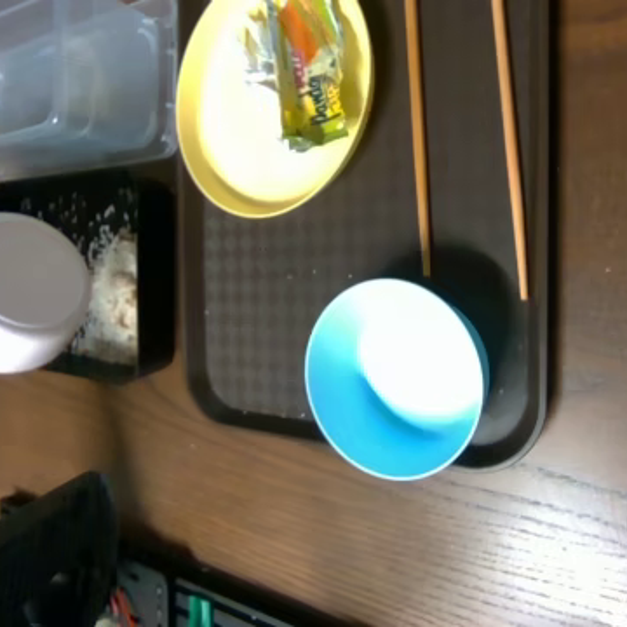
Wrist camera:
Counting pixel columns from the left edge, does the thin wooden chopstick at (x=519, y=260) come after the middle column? yes
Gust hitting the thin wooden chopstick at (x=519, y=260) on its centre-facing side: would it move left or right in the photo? right
